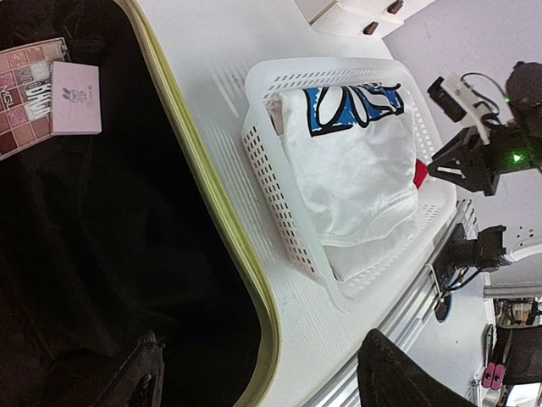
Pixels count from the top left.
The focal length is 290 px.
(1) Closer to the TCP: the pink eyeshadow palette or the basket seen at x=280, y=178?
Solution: The basket
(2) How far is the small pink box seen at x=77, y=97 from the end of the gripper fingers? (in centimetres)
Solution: 26.8 centimetres
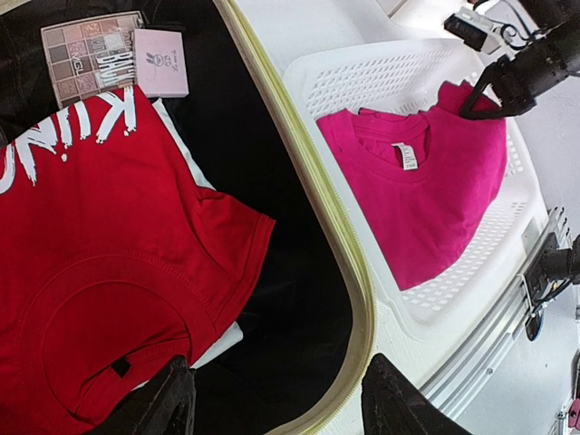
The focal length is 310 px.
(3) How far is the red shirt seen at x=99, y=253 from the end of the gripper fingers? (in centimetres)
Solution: 17.6 centimetres
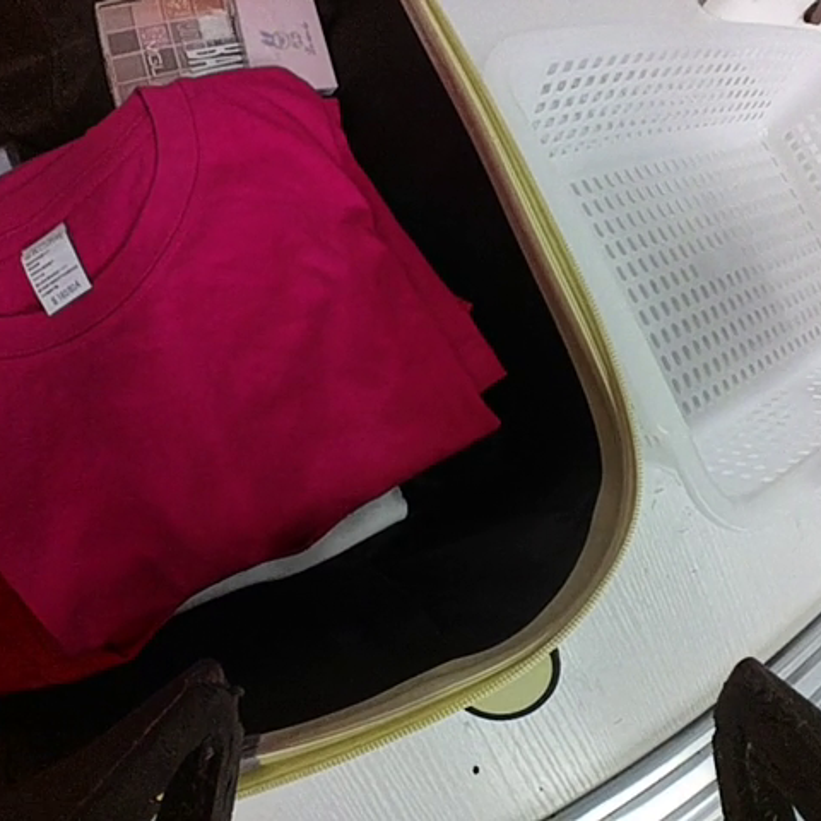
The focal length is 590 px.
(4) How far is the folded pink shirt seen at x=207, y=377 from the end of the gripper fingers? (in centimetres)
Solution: 18.1 centimetres
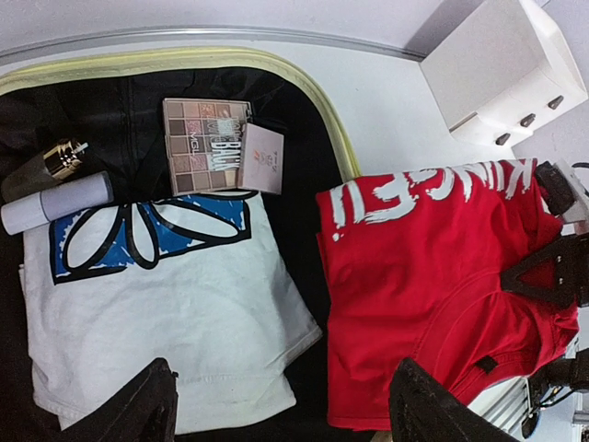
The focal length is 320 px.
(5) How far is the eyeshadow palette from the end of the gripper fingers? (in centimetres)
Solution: 26.8 centimetres
